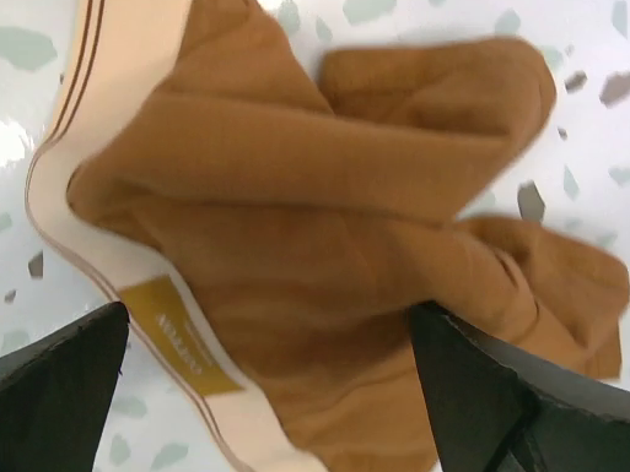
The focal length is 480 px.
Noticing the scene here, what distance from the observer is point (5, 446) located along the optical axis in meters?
0.08

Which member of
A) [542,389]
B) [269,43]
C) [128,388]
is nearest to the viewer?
[542,389]

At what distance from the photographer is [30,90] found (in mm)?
154

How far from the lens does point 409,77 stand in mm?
162

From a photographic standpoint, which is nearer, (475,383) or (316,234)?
(475,383)

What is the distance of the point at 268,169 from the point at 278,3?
85mm

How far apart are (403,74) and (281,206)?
0.239 feet

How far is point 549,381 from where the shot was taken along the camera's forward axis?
87mm

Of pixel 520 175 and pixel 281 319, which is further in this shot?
pixel 520 175

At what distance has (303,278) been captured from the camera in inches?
5.25

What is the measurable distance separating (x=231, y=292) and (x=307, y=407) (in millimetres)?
64

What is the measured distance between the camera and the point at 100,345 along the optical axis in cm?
12.5

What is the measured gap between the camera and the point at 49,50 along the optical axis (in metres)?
0.15

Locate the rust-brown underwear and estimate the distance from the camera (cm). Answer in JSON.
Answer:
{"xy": [315, 216], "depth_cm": 12.4}

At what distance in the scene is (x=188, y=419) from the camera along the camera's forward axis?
0.20 meters

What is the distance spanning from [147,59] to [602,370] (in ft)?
0.77

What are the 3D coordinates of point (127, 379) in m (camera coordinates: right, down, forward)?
(-0.075, 0.057, 0.187)

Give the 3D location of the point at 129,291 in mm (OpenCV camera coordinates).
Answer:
(-66, 20, 168)
